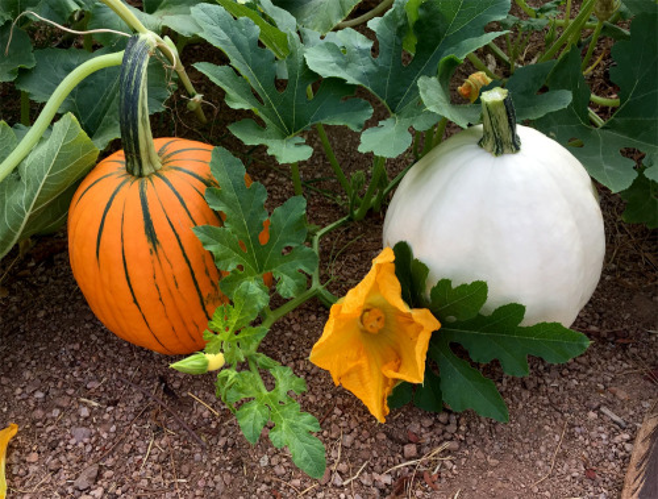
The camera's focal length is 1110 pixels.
From the image, the width of the yellow squash flower @ <375, 337> is estimated at 3.8 inches.
From the image, the width of the green leaf @ <250, 231> is estimated at 3.9 inches.
The span of the orange pumpkin @ <148, 231> from edge to edge is 7.4 inches.
The white pumpkin @ <504, 217> measures 7.8 inches across.
Measured end to end, the green leaf @ <250, 231> is approximately 6.0 inches.
Setting the yellow squash flower @ <375, 337> against the orange pumpkin @ <148, 231>, the bigger one is the orange pumpkin.
